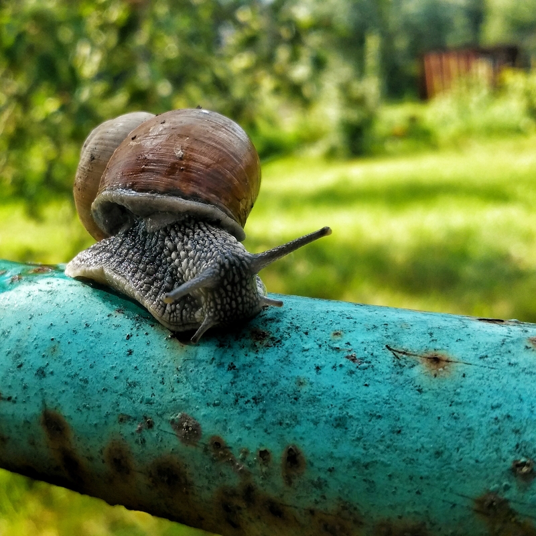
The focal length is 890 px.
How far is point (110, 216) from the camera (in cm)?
20.3
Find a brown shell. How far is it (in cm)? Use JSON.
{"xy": [181, 171], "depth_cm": 18.2}
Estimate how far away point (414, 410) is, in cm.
14.7
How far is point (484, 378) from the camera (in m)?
0.149
